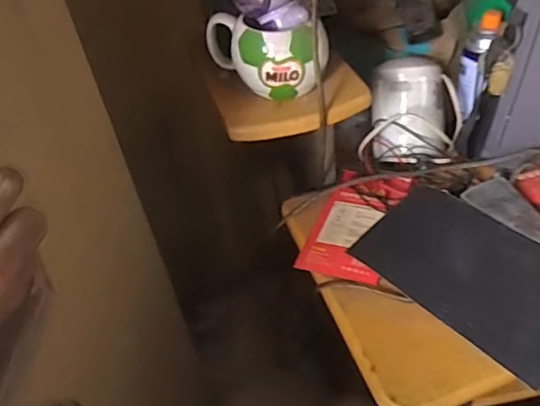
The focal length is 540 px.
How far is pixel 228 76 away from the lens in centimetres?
60.0

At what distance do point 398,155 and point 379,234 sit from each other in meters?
0.14

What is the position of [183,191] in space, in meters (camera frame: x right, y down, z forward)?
(-0.165, -0.023, 1.127)

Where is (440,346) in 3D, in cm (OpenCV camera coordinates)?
(15.5, 12.8, 47.3)

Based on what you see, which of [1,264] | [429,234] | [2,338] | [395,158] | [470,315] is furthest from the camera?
[395,158]

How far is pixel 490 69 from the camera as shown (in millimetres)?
569

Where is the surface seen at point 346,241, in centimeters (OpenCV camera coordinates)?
(8.5, 4.1, 57.7)

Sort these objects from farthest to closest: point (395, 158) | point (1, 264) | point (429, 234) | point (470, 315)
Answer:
point (395, 158) → point (429, 234) → point (470, 315) → point (1, 264)

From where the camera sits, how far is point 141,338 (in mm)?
659

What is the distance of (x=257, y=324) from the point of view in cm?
118.6

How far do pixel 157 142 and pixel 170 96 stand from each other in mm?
94

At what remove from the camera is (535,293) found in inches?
19.73

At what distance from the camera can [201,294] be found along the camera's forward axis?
1197 mm

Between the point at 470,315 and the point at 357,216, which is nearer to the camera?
the point at 470,315

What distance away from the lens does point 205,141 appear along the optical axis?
110.1 cm

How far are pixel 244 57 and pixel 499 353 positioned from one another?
36.8 cm

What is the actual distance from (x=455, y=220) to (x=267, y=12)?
0.29m

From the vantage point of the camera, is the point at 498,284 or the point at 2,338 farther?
the point at 498,284

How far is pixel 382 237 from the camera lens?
1.877 feet

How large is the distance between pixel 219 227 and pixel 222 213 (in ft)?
0.11

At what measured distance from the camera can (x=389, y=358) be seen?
47.7 cm

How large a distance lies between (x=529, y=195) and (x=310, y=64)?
0.29 m
